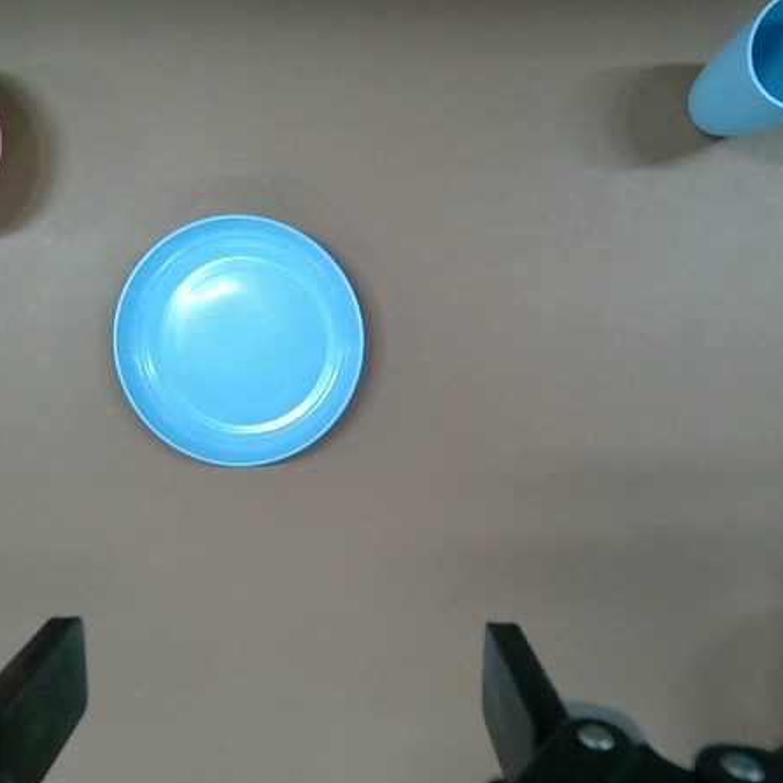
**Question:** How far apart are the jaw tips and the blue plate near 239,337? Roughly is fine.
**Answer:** About 16 inches from the blue plate near 239,337.

